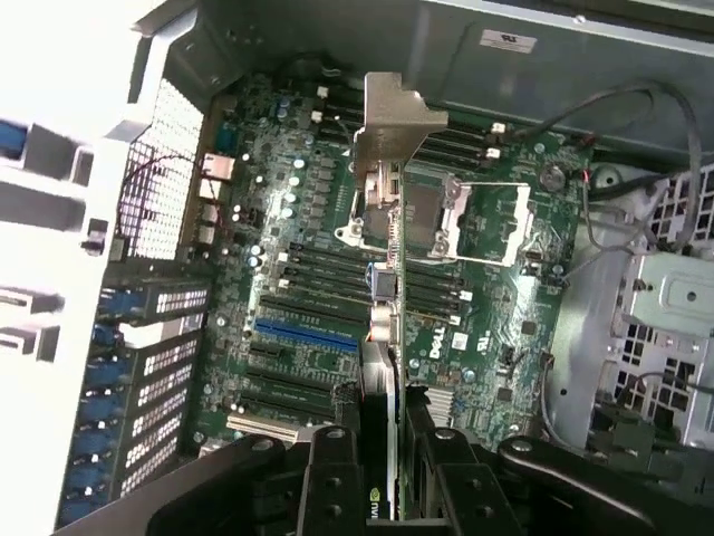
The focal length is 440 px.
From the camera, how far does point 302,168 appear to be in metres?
0.361

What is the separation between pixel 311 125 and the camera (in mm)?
364

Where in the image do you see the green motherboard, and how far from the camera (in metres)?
[302, 279], 0.363 metres

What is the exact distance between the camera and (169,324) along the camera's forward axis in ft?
0.977

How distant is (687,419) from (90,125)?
0.523 meters

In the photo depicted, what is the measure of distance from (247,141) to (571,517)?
0.349 meters

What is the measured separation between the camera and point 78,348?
8.64 inches

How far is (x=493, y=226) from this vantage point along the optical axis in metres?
0.361

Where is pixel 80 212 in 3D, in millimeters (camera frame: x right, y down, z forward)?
(-245, -54, 388)

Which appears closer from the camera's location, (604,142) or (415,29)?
(415,29)

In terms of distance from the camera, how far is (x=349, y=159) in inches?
14.37

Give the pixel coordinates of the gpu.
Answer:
(394, 127)

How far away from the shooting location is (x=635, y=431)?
0.946 ft

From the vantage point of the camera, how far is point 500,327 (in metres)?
0.361

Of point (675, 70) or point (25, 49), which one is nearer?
point (675, 70)

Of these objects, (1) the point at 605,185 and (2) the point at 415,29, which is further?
(1) the point at 605,185

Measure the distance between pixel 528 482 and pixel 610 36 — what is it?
0.718 feet

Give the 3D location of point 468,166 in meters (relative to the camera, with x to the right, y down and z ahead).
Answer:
(0.091, -0.087, 0.357)

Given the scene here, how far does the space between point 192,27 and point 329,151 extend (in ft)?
0.494
